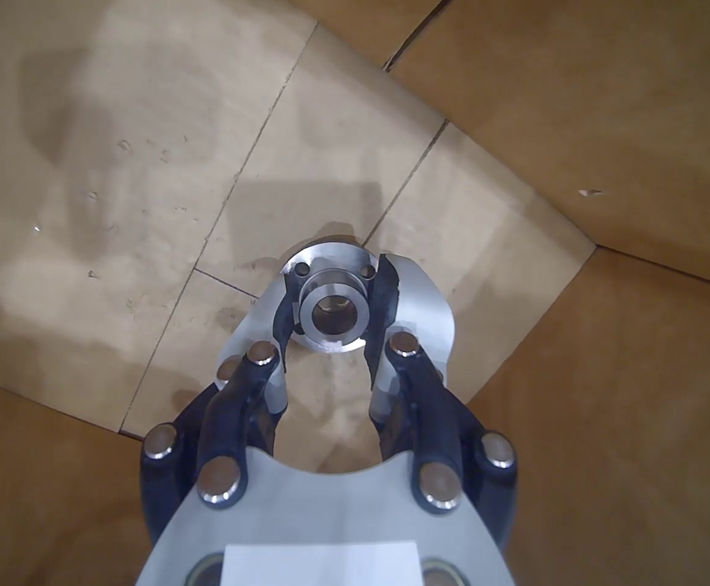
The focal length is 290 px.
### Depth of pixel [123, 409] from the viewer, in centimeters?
Maybe 14.8 cm.

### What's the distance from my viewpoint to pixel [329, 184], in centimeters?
It's roughly 12.3 cm from the lens.

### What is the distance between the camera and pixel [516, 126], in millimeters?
Approximately 93 mm.

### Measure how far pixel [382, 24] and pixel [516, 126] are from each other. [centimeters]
Around 5.2 cm.

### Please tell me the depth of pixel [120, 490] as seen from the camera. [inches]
Its depth is about 5.3 in.

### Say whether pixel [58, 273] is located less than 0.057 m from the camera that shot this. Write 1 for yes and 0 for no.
0

